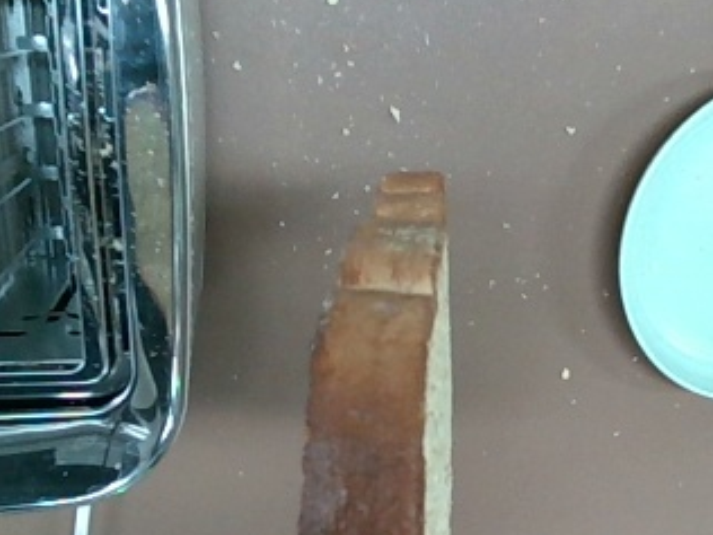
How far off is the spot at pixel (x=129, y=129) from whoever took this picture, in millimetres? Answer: ~275 millimetres
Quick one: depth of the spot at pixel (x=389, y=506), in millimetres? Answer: ~124 millimetres
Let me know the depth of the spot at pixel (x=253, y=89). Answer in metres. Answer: ~0.456 metres
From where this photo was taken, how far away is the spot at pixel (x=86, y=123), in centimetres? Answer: ~27.4 centimetres
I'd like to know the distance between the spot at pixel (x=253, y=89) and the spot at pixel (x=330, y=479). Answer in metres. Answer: ~0.353 metres
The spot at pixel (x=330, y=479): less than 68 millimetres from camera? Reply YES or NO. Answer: NO
